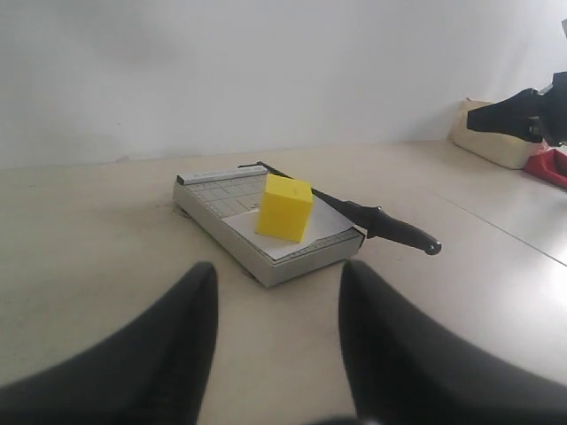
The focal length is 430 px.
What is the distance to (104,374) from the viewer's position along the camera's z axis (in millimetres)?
61

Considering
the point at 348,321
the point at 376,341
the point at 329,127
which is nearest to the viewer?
the point at 376,341

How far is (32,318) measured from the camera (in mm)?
394

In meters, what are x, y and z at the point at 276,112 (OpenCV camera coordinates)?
(-0.001, -0.168, 0.882)

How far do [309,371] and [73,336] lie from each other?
0.221m

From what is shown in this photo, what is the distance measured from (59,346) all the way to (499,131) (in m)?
0.484

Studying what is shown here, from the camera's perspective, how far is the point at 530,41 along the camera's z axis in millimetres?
1461

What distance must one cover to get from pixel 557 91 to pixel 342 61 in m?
0.568

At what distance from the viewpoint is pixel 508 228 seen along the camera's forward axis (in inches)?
33.83

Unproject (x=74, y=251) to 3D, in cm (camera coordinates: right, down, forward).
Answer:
(-23.0, 6.7, 48.9)

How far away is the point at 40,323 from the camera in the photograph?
0.391m

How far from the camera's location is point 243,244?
52.1 centimetres

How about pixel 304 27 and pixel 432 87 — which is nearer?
pixel 304 27

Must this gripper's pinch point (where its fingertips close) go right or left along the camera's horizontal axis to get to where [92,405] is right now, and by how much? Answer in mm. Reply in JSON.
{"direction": "left", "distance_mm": 22}

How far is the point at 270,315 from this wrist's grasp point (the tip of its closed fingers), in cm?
36.8

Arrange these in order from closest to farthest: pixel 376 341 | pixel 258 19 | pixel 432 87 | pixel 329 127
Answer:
pixel 376 341 < pixel 258 19 < pixel 329 127 < pixel 432 87

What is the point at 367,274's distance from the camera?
0.345 feet

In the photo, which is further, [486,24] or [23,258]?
[486,24]

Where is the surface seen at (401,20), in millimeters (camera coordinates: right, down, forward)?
(284, -394, 982)

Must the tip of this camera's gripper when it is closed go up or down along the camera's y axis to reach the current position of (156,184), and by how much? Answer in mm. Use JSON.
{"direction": "up", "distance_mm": 42}

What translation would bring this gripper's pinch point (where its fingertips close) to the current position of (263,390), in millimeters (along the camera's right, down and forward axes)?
(-12, 150, 266)

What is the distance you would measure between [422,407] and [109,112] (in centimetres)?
67.3

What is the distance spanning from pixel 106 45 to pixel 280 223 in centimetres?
35.2

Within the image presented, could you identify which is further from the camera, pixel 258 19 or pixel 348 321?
pixel 258 19

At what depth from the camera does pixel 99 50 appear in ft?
1.976

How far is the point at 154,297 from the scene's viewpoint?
1.494 feet

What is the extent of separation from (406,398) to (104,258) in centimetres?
47.5
